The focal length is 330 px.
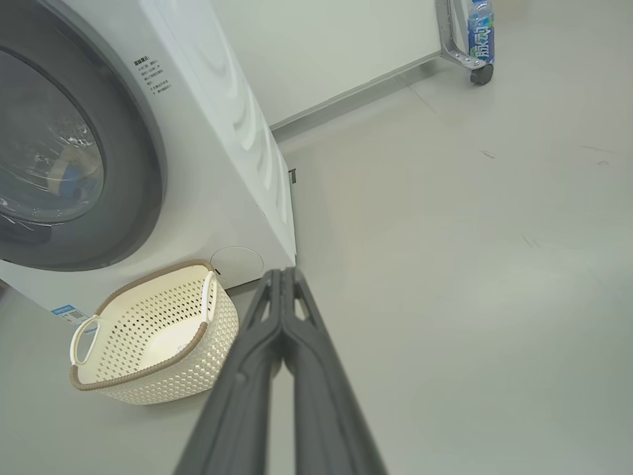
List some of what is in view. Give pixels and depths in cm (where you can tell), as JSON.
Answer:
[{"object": "water bottle", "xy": [481, 30]}, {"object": "white wall", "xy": [325, 52], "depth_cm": 110.0}]

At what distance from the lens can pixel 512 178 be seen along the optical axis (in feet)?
2.435

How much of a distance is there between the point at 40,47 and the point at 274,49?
80.0 centimetres

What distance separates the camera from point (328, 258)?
748mm

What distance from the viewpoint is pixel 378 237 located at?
0.745m

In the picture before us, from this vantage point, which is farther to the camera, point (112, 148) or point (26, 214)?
point (26, 214)

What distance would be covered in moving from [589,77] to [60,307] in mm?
1446

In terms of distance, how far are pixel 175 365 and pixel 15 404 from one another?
26.57 inches

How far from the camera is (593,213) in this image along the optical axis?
0.612 metres

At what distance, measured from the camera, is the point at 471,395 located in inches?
18.08

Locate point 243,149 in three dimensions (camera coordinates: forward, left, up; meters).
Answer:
(0.615, 0.138, 0.165)

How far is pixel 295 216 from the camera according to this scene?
2.986 ft

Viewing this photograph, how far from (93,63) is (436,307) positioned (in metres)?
0.617

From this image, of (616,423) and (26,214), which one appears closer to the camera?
(616,423)

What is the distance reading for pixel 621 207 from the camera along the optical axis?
60.0 centimetres

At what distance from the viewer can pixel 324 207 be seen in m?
0.895

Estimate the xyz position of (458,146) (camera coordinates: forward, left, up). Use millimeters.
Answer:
(886, -359, 230)

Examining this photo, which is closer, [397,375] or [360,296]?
[397,375]
